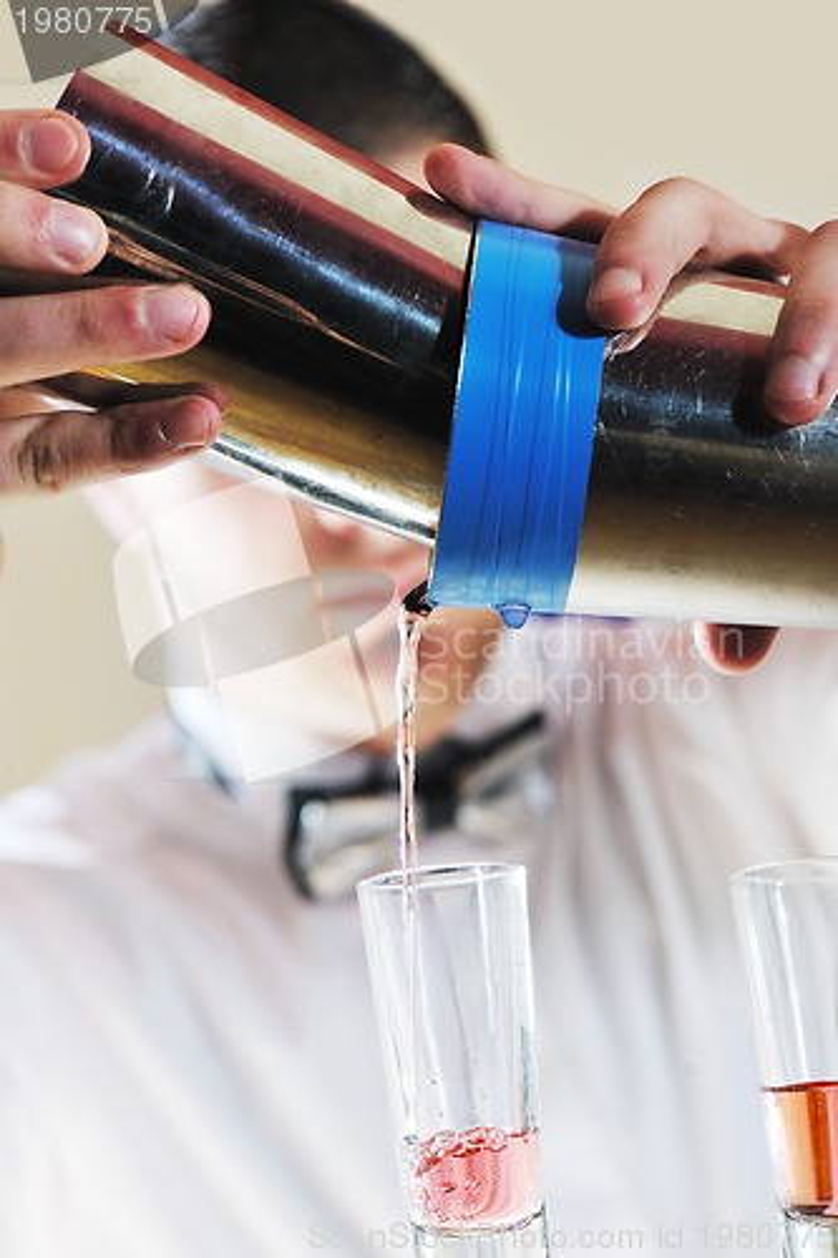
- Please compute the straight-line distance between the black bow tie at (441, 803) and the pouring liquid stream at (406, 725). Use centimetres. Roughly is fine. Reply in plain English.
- Around 55 centimetres.
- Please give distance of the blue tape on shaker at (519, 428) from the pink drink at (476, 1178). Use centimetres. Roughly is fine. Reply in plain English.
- About 17 centimetres apart.
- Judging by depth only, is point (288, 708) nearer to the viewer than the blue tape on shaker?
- No.
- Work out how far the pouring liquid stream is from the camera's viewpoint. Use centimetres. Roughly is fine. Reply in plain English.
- The camera is 65 centimetres from the pouring liquid stream.
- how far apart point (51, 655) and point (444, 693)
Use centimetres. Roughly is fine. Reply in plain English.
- That's roughly 37 centimetres.
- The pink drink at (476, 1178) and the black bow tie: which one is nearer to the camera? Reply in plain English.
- The pink drink is nearer the lens.
